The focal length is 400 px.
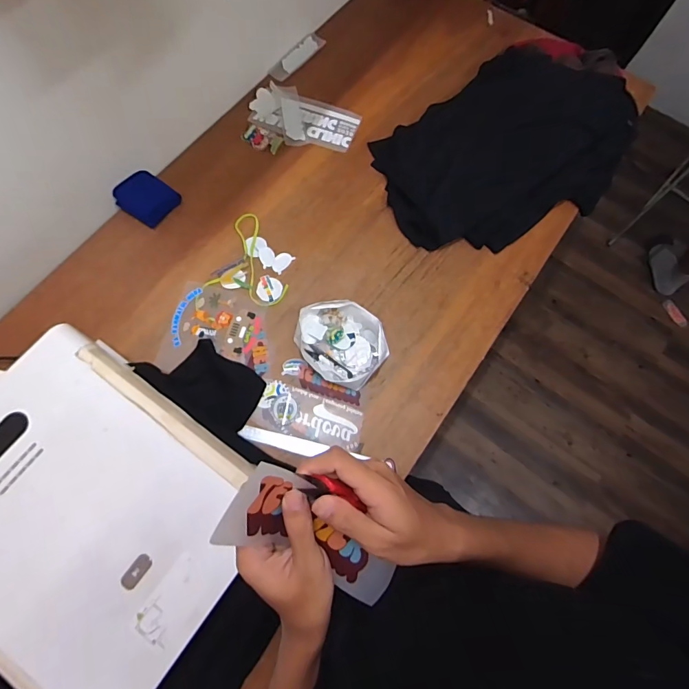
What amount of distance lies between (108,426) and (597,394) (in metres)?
1.811

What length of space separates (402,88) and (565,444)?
4.634 ft

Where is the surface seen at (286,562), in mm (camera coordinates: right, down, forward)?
(-44, 166, 307)

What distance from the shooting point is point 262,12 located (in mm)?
1028

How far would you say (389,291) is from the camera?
930 millimetres

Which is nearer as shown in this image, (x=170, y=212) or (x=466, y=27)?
(x=170, y=212)

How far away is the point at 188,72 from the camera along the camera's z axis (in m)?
0.947

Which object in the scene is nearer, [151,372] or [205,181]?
[151,372]

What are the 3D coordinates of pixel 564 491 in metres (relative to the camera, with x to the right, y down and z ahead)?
(0.868, 0.580, 1.586)

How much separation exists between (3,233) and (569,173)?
1.291 metres

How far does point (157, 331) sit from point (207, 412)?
229 millimetres

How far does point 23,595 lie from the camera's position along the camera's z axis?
57.4 cm

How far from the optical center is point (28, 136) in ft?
2.584

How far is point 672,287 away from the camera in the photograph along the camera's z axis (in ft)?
6.117

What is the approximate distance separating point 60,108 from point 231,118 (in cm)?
40.1

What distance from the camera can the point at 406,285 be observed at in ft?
3.079

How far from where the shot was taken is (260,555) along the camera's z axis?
295 mm

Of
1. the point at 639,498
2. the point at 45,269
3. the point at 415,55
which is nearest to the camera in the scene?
the point at 45,269

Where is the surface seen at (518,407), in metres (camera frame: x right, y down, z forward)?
(0.721, 0.260, 1.661)

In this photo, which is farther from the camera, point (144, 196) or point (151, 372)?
point (144, 196)

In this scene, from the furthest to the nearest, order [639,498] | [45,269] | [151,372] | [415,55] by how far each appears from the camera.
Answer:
[639,498], [415,55], [45,269], [151,372]

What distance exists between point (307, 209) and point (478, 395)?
3.578 feet

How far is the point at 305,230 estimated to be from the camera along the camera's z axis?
97.3 cm
